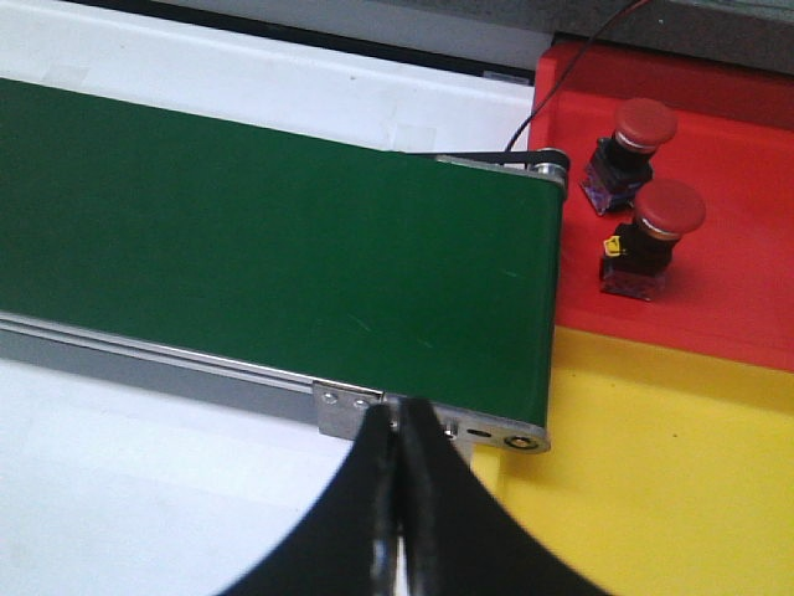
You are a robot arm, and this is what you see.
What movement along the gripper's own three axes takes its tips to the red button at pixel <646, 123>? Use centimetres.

14.9 cm right, 3.1 cm up and 28.8 cm forward

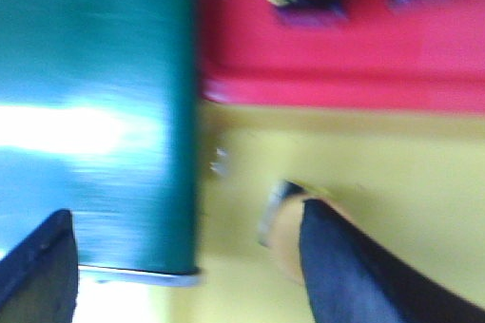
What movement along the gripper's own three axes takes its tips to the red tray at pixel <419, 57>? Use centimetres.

12.9 cm right, 0.7 cm up and 16.4 cm forward

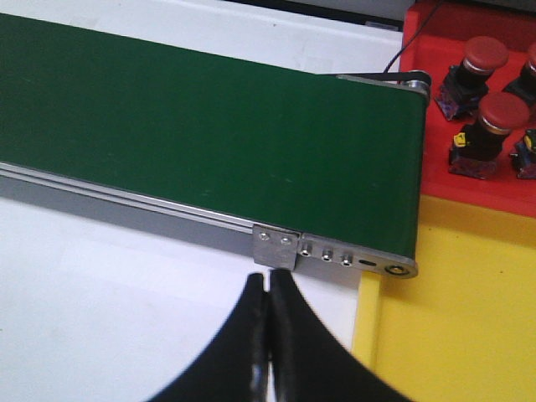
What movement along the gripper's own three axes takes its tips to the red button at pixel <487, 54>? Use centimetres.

18.8 cm right, 5.6 cm up and 28.4 cm forward

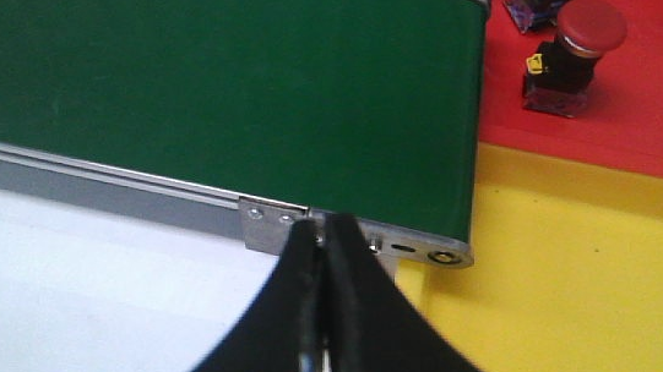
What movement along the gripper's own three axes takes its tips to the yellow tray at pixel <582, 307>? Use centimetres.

14.0 cm right, 15.2 cm down and 17.5 cm forward

